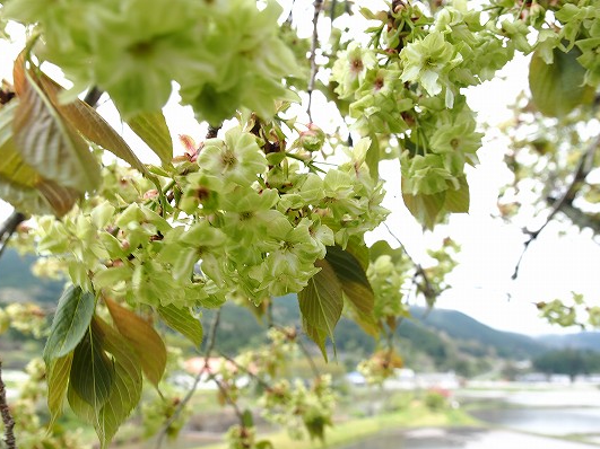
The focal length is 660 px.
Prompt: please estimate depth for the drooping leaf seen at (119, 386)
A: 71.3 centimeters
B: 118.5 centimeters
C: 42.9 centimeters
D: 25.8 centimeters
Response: C

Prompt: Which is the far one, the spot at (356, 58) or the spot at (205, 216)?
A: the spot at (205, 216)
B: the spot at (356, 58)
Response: B

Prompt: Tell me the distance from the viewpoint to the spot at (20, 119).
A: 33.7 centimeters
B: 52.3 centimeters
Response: A

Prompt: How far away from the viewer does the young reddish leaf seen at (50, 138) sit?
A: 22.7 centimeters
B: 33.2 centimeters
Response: B

